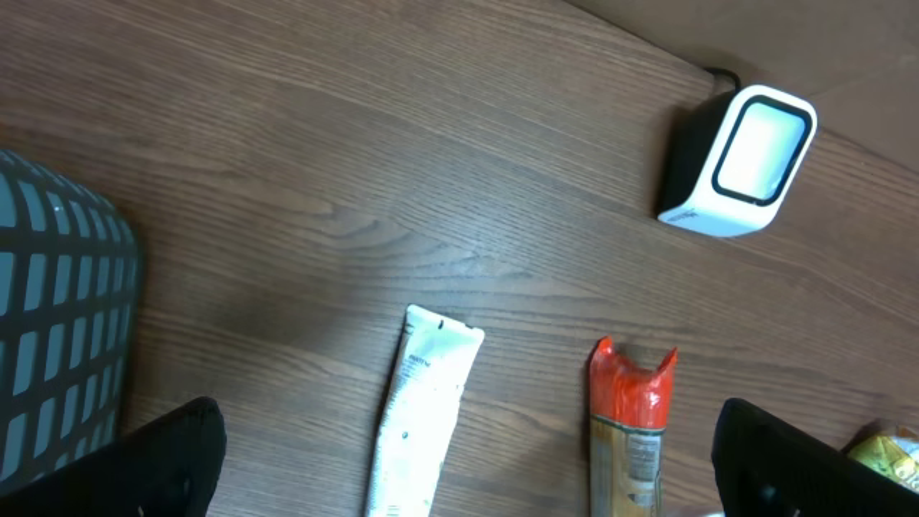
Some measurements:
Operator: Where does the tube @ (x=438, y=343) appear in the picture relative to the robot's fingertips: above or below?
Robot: above
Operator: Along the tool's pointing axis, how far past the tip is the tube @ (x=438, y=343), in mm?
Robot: 251 millimetres
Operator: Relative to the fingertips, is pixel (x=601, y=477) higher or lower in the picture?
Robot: lower
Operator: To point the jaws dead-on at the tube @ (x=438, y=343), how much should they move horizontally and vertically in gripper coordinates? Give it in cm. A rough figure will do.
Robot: left: 2 centimetres / down: 16 centimetres
